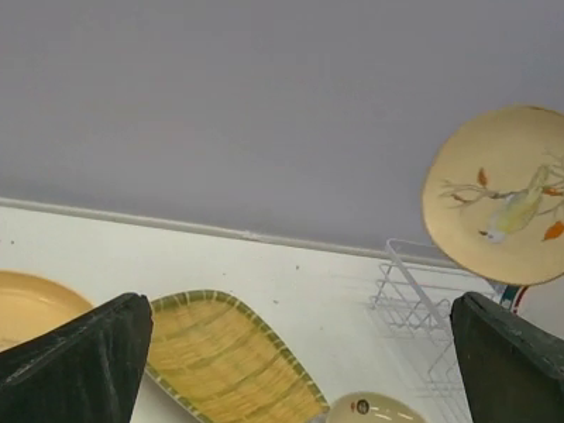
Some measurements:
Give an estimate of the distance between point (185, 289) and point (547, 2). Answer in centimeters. about 68.2 centimeters
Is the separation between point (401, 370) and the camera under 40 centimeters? no
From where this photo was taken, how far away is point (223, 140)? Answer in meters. about 0.798 meters
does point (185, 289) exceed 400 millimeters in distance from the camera yes
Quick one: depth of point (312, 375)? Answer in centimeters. about 64.7 centimeters
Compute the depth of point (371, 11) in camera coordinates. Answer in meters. about 0.755 meters
